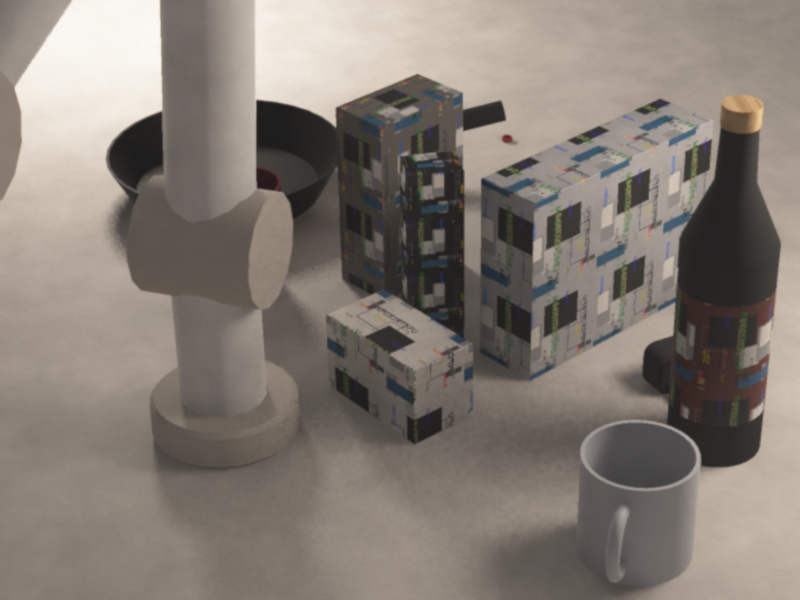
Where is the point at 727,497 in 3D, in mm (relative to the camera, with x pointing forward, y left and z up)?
(1442, -255, -154)

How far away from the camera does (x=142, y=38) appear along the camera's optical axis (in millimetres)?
2228

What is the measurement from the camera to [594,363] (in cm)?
160.7

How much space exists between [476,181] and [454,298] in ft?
1.125

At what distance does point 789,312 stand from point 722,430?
0.834ft

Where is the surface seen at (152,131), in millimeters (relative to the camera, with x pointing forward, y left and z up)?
(1939, 259, 176)

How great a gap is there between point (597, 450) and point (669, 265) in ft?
1.078

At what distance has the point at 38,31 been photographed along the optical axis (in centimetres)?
119.2

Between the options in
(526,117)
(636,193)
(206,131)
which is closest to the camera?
(206,131)

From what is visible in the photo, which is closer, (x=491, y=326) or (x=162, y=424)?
(x=162, y=424)

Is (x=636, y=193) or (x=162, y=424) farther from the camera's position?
(x=636, y=193)

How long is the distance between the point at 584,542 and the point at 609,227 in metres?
0.322

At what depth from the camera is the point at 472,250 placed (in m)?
1.778

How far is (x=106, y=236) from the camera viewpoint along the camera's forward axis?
1.814 metres

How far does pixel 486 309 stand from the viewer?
159.3 centimetres

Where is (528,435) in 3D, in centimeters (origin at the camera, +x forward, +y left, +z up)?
(151.7, -10.5, -11.1)

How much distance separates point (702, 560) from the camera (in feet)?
4.520

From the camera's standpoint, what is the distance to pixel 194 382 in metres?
1.476

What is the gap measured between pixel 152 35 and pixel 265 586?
1.042 metres

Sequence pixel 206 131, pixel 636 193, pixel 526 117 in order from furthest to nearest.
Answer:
pixel 526 117 → pixel 636 193 → pixel 206 131

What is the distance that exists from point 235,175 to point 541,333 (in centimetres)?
32.5

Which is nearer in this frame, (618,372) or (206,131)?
(206,131)

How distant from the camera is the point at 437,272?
1563 mm
